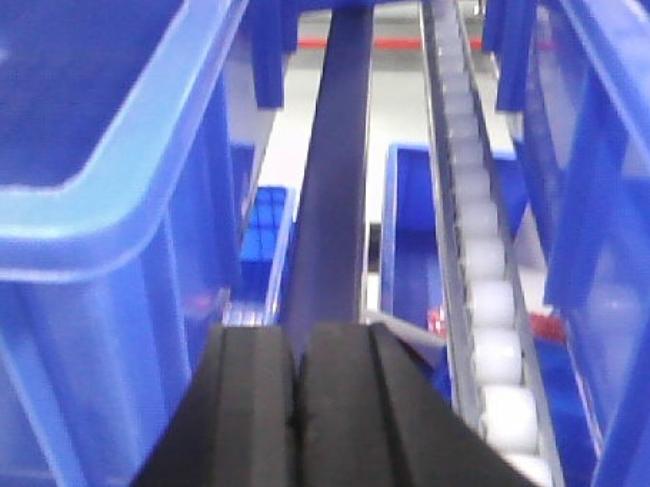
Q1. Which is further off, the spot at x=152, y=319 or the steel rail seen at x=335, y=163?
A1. steel rail seen at x=335, y=163

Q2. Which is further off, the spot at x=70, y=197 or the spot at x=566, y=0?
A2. spot at x=566, y=0

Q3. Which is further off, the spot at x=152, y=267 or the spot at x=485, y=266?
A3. spot at x=485, y=266

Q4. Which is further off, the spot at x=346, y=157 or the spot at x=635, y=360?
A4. spot at x=346, y=157

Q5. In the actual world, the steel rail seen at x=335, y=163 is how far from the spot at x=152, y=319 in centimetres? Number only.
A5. 25.2

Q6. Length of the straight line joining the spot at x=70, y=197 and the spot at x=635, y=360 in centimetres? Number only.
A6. 18.7

